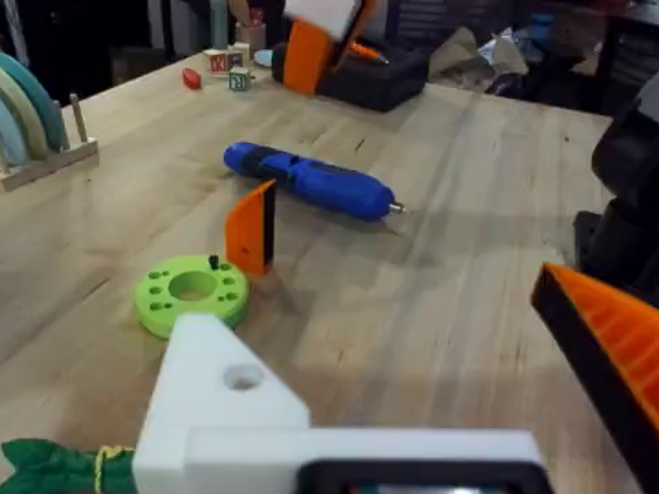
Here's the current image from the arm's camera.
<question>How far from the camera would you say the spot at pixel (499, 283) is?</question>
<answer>Approx. 18.4 inches</answer>
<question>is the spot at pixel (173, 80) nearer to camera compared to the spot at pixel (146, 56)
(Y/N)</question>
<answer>Y</answer>
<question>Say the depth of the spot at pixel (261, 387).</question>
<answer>Approx. 5.1 inches</answer>
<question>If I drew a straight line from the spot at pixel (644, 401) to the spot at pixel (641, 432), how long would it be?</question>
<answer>Approx. 0.4 inches</answer>
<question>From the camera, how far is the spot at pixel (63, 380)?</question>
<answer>Approx. 13.1 inches</answer>
